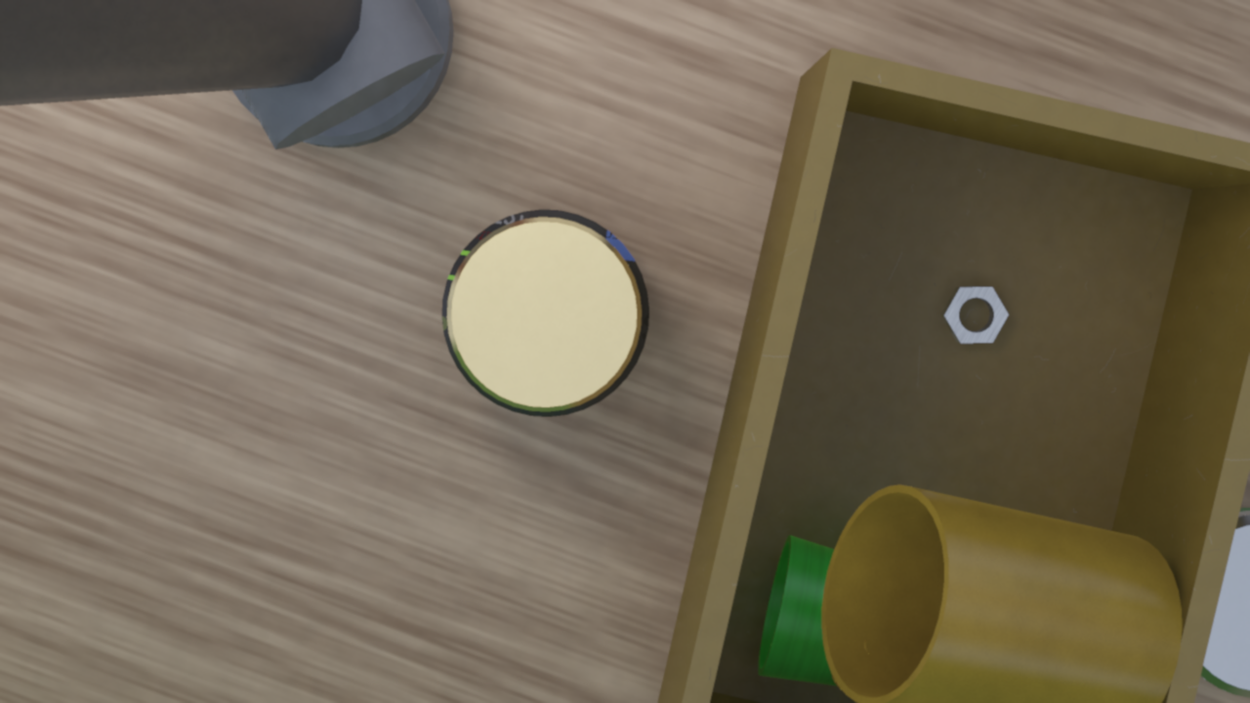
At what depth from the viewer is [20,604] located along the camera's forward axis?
1.145m

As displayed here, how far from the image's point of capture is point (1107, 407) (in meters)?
1.138

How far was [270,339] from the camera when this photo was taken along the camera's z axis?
1.139m

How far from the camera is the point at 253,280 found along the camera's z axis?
113.8 centimetres

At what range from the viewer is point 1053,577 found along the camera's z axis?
3.124 ft

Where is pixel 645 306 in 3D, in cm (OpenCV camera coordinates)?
(0.9, -1.9, 103.4)

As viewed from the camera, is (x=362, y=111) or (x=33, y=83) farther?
(x=362, y=111)

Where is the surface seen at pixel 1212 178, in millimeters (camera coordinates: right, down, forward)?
(251, -74, 1044)

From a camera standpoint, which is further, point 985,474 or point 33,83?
point 985,474

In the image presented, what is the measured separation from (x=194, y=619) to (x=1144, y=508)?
1.446 feet

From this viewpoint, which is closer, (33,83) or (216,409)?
(33,83)

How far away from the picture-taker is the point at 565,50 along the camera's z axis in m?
1.134

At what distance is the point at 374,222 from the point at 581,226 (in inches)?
6.18

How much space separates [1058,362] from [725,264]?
162 mm

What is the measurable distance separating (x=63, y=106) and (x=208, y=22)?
36.5cm

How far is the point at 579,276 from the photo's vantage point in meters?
1.015

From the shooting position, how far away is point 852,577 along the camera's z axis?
39.57 inches
